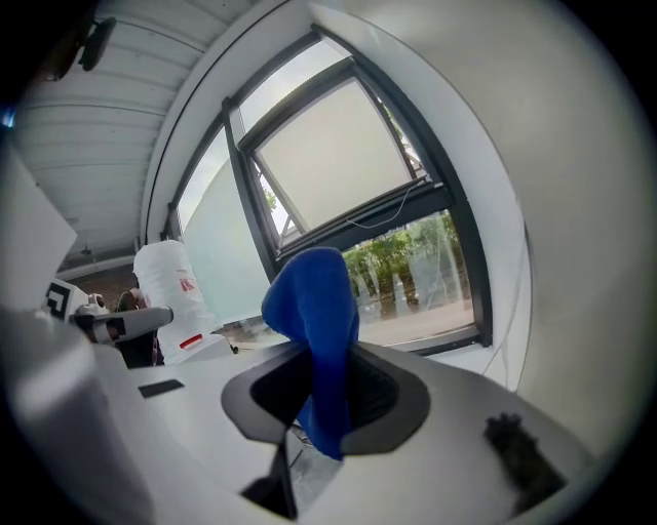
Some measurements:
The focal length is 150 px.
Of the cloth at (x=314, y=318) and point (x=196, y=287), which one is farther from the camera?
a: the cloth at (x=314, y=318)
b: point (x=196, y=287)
b
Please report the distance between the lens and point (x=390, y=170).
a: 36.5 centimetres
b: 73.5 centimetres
b
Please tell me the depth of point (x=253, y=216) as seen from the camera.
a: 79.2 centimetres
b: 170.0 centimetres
a
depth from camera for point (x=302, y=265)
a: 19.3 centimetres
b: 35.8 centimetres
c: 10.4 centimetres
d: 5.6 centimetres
c
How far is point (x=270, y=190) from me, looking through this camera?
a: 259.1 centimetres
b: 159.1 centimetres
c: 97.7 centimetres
c
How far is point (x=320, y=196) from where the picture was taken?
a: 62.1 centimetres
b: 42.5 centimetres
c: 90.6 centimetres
c
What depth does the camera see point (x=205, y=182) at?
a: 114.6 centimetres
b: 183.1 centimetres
a
